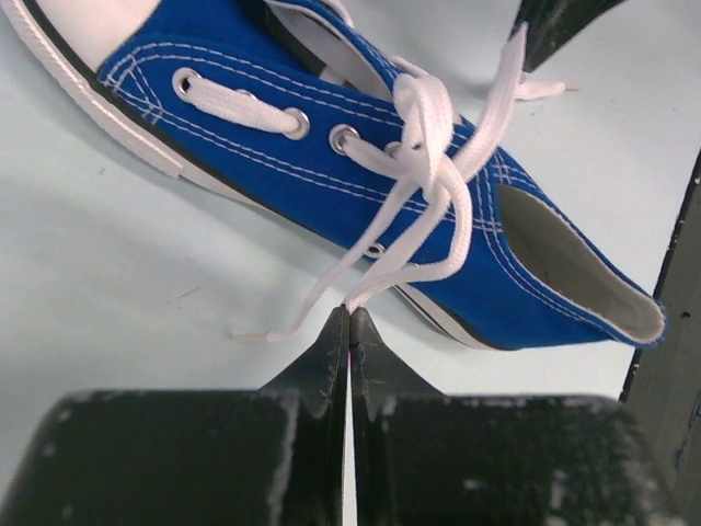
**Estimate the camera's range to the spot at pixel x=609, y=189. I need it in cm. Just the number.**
25.7

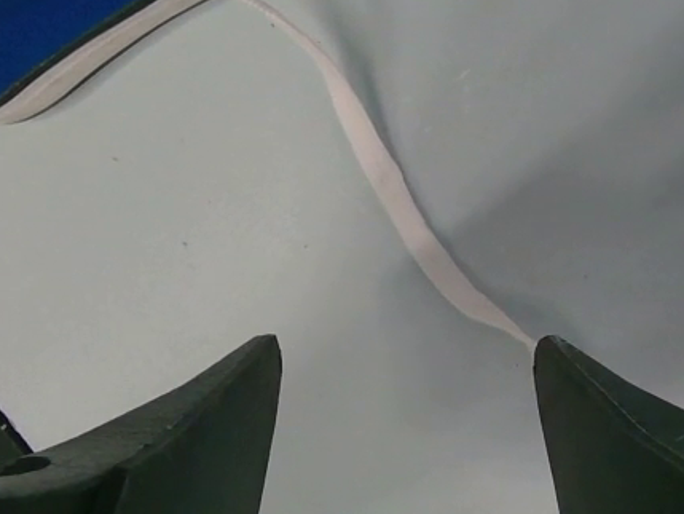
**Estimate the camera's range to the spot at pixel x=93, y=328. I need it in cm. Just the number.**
25.6

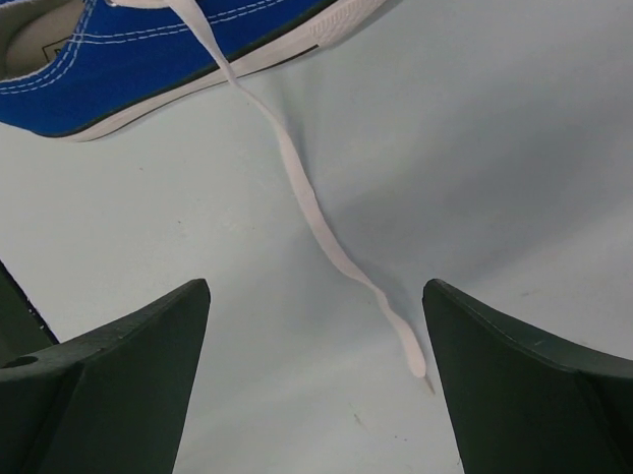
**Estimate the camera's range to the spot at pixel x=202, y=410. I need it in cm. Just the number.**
26.8

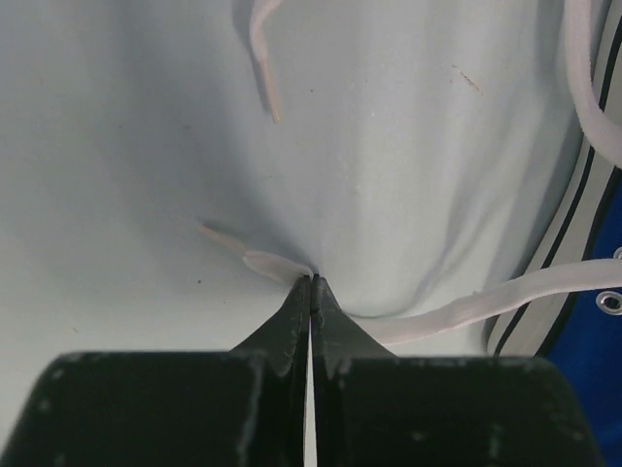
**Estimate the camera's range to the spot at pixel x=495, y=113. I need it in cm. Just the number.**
12.6

